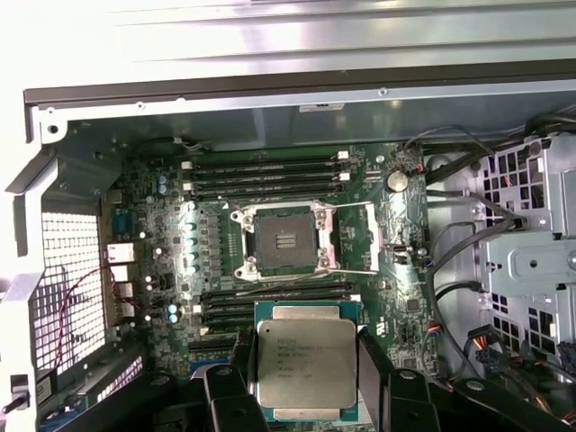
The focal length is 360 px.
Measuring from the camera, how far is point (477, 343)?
0.318 m

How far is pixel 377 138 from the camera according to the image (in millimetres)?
337

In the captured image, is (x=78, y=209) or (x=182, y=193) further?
(x=182, y=193)

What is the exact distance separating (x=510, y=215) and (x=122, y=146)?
0.340 metres

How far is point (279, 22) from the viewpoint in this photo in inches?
7.60

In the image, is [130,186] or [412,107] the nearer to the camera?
[412,107]

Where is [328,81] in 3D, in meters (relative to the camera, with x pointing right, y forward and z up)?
(0.024, 0.201, 0.080)

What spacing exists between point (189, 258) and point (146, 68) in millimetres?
188

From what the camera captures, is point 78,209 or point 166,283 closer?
point 78,209

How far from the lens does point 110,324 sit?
0.314 meters

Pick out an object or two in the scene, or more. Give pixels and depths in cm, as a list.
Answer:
- cpu [303, 367]: 15.1 cm
- motherboard [400, 270]: 35.2 cm

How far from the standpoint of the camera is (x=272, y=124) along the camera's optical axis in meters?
0.272

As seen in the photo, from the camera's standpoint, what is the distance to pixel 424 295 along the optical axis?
0.352 metres

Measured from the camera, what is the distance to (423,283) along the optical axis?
352 mm

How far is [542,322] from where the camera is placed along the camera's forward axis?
0.958 ft

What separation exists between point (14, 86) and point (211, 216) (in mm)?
184

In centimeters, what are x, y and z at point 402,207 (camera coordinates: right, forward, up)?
(11.5, 35.3, 1.5)

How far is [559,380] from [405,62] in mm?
266
